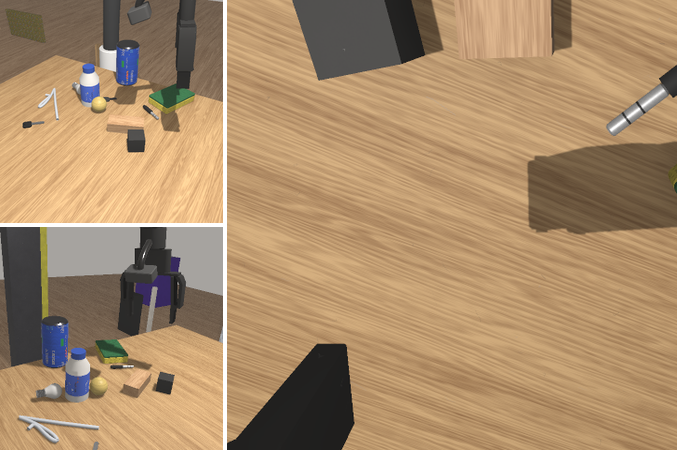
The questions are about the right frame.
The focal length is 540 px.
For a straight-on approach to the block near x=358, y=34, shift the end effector 75mm left and 86mm up.
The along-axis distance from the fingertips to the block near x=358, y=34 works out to 101mm.
